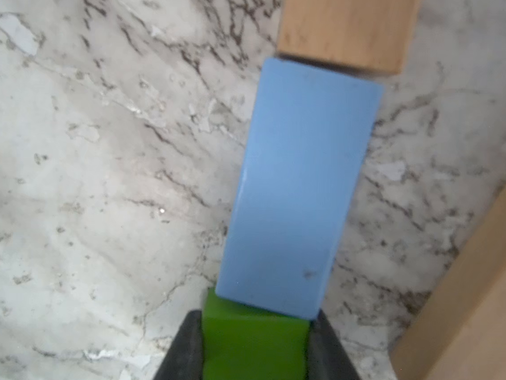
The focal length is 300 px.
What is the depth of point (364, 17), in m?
0.067
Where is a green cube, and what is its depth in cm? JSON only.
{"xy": [255, 342], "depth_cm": 8.2}
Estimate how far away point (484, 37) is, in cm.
7.9
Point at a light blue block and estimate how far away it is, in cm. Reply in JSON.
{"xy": [314, 107], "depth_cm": 7.1}
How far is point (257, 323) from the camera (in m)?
0.081
